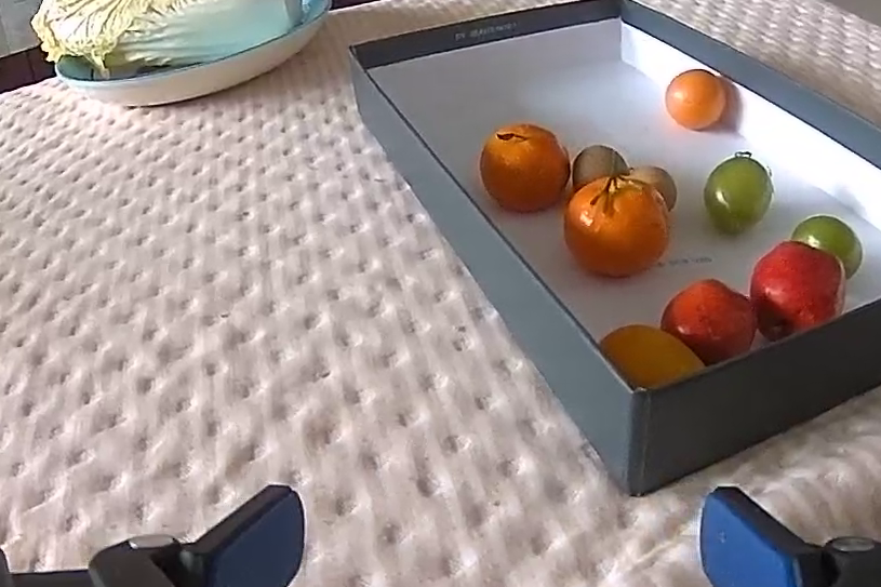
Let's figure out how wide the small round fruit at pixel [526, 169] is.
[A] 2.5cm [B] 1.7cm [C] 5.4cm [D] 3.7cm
[D]

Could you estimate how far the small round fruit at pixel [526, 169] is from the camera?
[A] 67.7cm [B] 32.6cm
[B]

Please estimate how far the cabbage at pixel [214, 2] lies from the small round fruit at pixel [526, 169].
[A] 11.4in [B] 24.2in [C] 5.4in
[A]

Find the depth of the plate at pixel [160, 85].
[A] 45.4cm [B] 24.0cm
[A]

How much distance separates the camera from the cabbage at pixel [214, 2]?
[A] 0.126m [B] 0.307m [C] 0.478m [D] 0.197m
[C]

